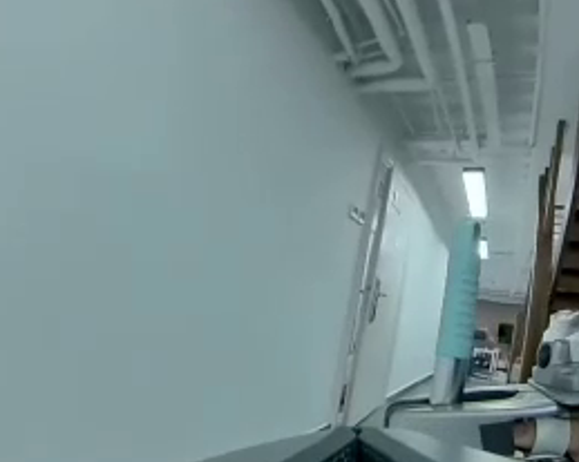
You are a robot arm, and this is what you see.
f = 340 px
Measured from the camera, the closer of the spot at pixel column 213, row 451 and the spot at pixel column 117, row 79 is the spot at pixel column 117, row 79.
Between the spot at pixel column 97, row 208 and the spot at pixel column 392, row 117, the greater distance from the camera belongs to the spot at pixel column 392, row 117.
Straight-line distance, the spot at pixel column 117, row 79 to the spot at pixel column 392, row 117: 2075mm.
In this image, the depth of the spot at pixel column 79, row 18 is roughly 764mm.
